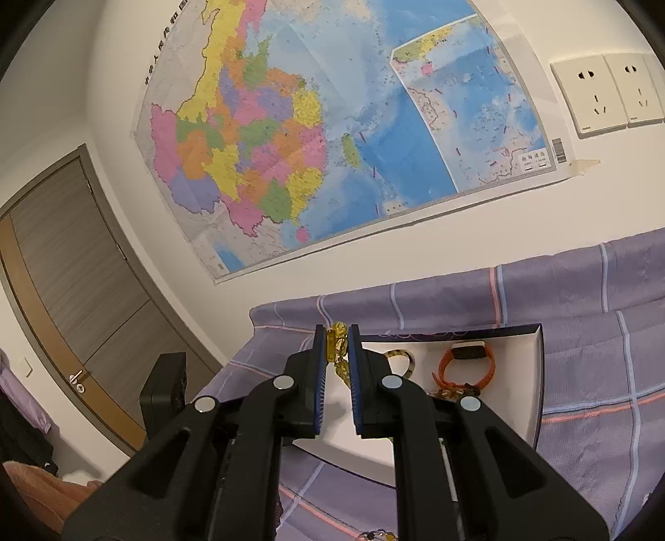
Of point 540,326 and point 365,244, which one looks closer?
point 540,326

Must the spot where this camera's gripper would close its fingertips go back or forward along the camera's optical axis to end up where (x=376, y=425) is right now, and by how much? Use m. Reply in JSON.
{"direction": "back", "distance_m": 0.066}

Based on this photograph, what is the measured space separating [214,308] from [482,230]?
40.63 inches

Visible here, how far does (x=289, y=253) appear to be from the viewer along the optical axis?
0.513 m

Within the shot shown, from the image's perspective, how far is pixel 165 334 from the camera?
124.8 centimetres

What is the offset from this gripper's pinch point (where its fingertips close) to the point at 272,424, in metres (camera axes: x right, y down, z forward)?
(-0.018, 0.004, -0.073)

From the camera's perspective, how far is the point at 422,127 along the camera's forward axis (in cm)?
25.3

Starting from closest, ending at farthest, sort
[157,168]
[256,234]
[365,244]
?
[365,244] → [256,234] → [157,168]

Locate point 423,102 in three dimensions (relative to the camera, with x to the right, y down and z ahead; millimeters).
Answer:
(101, -189, 235)

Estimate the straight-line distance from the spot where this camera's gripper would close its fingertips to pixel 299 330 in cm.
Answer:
45.0

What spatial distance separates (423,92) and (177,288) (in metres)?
1.391

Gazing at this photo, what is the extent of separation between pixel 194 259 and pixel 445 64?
901mm

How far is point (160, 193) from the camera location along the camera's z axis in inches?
27.43

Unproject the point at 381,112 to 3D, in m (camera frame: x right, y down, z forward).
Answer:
(0.057, -0.188, 0.266)

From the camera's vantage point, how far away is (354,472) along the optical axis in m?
0.187

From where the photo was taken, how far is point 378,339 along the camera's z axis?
1.160 ft

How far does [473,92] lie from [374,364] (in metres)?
0.285

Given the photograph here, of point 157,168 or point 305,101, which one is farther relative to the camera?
point 157,168

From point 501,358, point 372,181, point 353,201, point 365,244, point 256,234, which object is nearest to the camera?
point 501,358

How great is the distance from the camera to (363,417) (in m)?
0.065

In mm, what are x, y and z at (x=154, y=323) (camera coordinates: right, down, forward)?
(-1068, 324, 1211)

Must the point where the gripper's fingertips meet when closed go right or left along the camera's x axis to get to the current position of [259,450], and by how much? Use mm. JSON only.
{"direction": "left", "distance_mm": 19}

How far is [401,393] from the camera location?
6.9 centimetres

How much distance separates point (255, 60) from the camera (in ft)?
0.932

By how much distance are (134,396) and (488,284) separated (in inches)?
67.66

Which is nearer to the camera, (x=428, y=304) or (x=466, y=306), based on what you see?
(x=466, y=306)

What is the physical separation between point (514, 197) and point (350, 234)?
0.833ft
